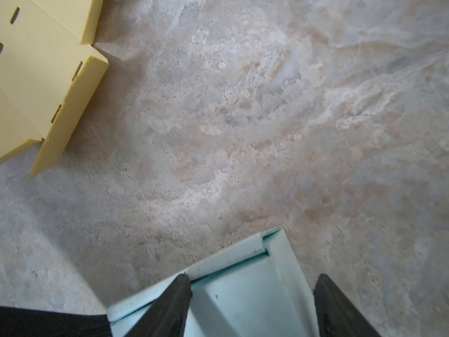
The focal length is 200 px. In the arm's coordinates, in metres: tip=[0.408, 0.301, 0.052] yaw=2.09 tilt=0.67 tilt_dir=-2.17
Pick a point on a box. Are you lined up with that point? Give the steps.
Box: at (38, 66)
Going straight down, the gripper lands at: (245, 286)
Error right in the image ≈ -0.248 m
Error up in the image ≈ 0.173 m
Image right, in the arm's axes = (cos(yaw), sin(yaw)) = (cos(2.09), sin(2.09)) = (-0.496, 0.868)
Image up, in the arm's axes = (-sin(yaw), cos(yaw)) = (-0.868, -0.496)
Move = error right * image right + error up * image up = -0.248 * (-0.496, 0.868) + 0.173 * (-0.868, -0.496) = (-0.027, -0.301) m
New position = tip + move = (0.408, 0.301) + (-0.027, -0.301) = (0.381, 0.000) m
Distance to move = sqrt((-0.027)^2 + (-0.301)^2) = 0.302 m
Lined up (within 0.02 m)? 0.302 >= 0.02, so no
